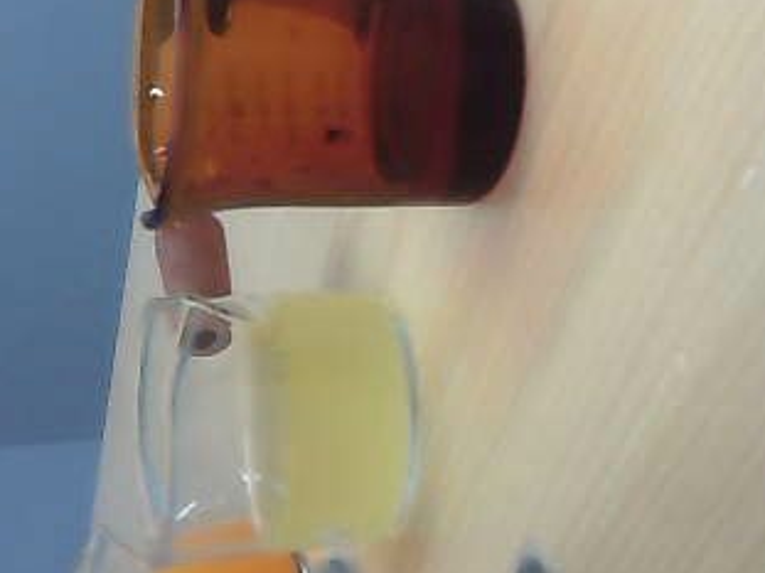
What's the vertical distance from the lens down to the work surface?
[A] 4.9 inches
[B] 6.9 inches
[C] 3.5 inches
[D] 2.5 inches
[C]
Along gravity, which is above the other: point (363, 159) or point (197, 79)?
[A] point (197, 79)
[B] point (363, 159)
[A]
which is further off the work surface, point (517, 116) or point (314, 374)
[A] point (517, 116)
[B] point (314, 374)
[B]
